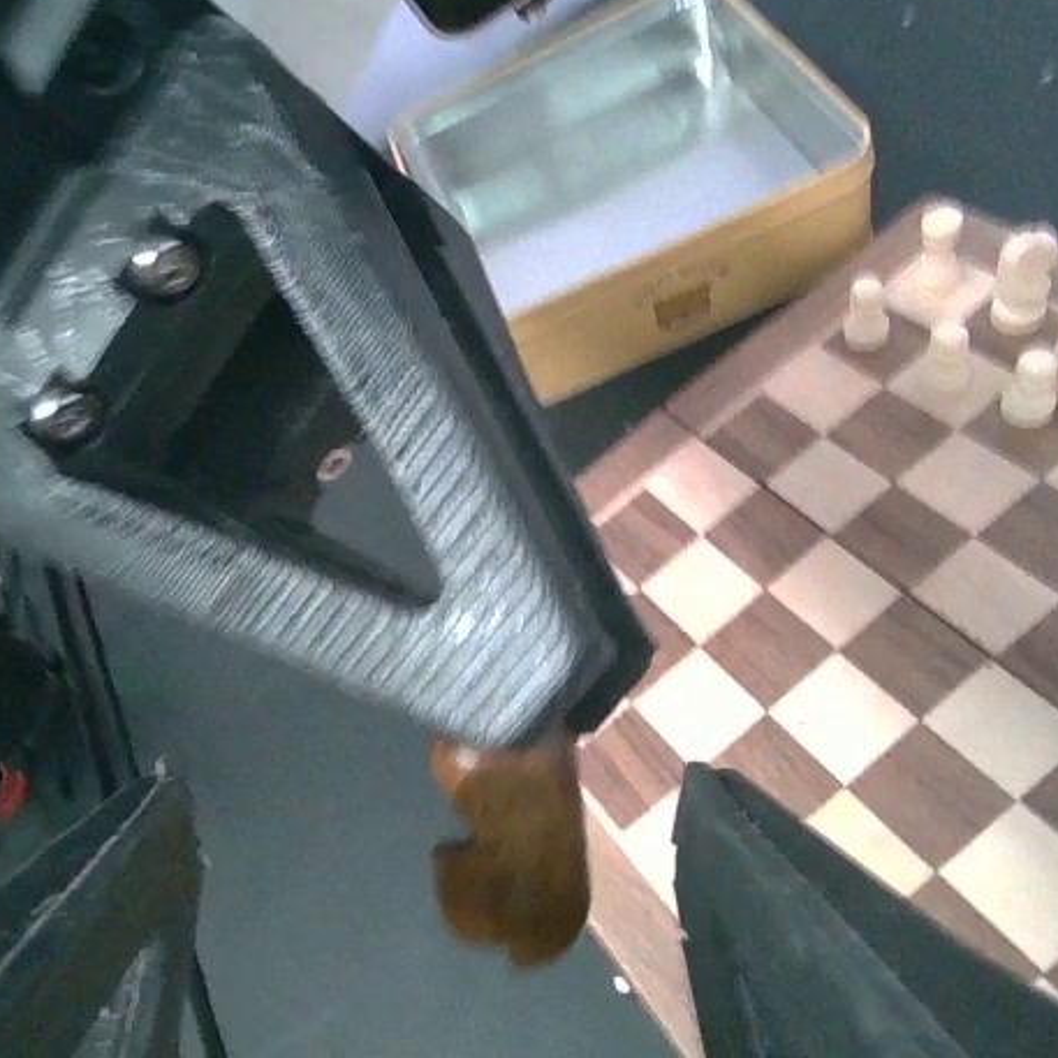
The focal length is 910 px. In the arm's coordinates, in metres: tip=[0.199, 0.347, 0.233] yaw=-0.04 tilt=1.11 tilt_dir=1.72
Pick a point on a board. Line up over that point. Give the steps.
Board: pixel (894, 589)
Spot straight below the gripper: (461, 840)
Error right in the picture ≈ 0.083 m
Error up in the picture ≈ 0.117 m
Picture right, in the arm's axes = (cos(yaw), sin(yaw)) = (cos(-0.04), sin(-0.04)) = (0.999, -0.040)
Picture up, in the arm's axes = (-sin(yaw), cos(yaw)) = (0.040, 0.999)
Move = error right × picture right + error up × picture up = 0.083 × (0.999, -0.040) + 0.117 × (0.040, 0.999) = (0.088, 0.114) m
Goal = tip + move = (0.199, 0.347) + (0.088, 0.114) = (0.287, 0.461) m
Length of the move = √(0.088² + 0.114²) = 0.144 m
Lined up before moving (within 0.02 m)? 0.144 ≥ 0.02, so no
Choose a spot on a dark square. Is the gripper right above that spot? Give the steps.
Dark square: pixel (1049, 535)
Spot straight below the gripper: (461, 840)
Error right in the picture ≈ 0.130 m
Error up in the picture ≈ 0.126 m
Picture right, in the arm's axes = (cos(yaw), sin(yaw)) = (cos(-0.04), sin(-0.04)) = (0.999, -0.040)
Picture up, in the arm's axes = (-sin(yaw), cos(yaw)) = (0.040, 0.999)
Move = error right × picture right + error up × picture up = 0.130 × (0.999, -0.040) + 0.126 × (0.040, 0.999) = (0.135, 0.121) m
Goal = tip + move = (0.199, 0.347) + (0.135, 0.121) = (0.334, 0.468) m
Length of the move = √(0.135² + 0.121²) = 0.181 m
Lined up (within 0.02 m)? 0.181 ≥ 0.02, so no
